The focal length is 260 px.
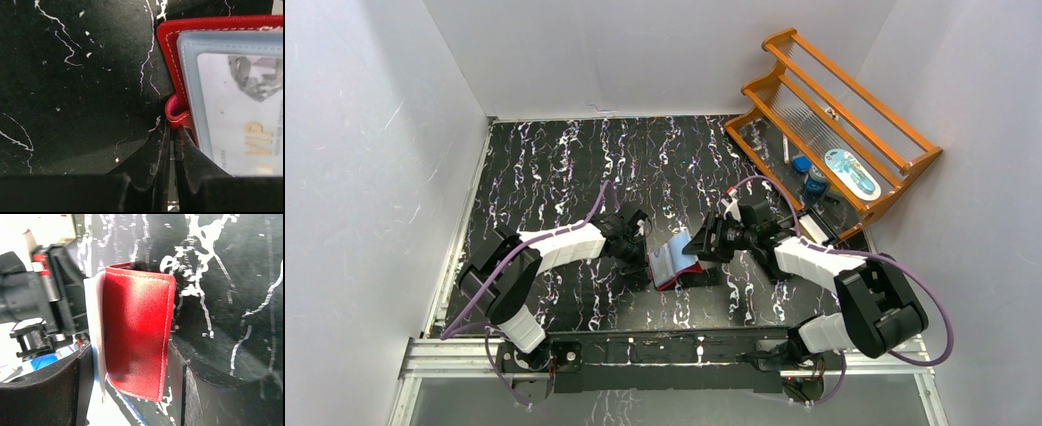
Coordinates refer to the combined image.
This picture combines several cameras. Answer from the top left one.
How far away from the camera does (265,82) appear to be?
100 millimetres

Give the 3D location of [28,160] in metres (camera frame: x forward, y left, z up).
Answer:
(0.133, 0.053, -0.026)

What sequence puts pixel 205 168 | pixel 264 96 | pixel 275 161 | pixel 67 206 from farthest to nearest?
pixel 275 161, pixel 264 96, pixel 205 168, pixel 67 206

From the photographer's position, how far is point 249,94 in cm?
10.7

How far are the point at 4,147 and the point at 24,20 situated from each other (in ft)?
0.200

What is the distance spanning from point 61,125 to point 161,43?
5.9 cm

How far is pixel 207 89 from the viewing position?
11.6cm

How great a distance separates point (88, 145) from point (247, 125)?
80 mm

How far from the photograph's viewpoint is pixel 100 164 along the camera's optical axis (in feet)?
0.502

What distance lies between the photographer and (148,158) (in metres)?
0.094

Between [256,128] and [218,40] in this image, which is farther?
[256,128]

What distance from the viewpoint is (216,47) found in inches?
3.94

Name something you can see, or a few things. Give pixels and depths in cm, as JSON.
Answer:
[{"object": "pale card", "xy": [262, 123], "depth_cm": 11.6}]

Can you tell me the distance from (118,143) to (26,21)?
7.8 centimetres

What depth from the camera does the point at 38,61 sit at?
100mm

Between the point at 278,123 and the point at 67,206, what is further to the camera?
the point at 278,123

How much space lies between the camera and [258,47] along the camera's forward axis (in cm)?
9.1

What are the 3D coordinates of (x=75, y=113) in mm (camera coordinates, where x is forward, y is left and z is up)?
(122, 29, -3)
